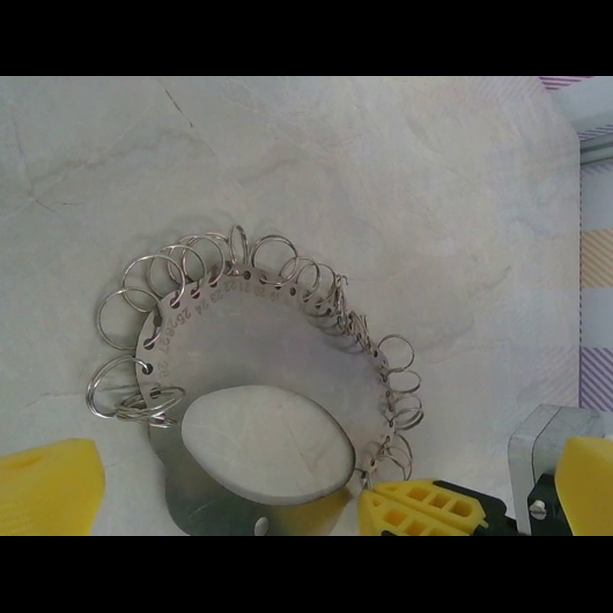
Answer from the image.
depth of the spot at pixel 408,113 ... 307 mm.
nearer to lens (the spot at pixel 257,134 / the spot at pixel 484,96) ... The spot at pixel 257,134.
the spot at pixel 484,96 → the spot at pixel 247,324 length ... 334 mm.
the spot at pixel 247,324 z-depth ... 207 mm.
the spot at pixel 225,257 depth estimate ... 200 mm.
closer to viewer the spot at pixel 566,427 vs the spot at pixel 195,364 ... The spot at pixel 566,427.
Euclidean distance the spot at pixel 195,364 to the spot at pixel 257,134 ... 110 mm.
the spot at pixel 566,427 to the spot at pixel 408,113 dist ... 231 mm.
